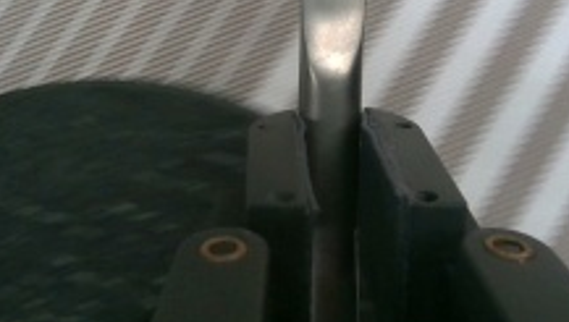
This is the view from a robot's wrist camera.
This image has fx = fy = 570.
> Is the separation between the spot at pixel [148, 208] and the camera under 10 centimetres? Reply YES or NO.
NO
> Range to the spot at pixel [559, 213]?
17.8 centimetres
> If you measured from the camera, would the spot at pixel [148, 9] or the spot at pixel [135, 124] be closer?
the spot at pixel [135, 124]
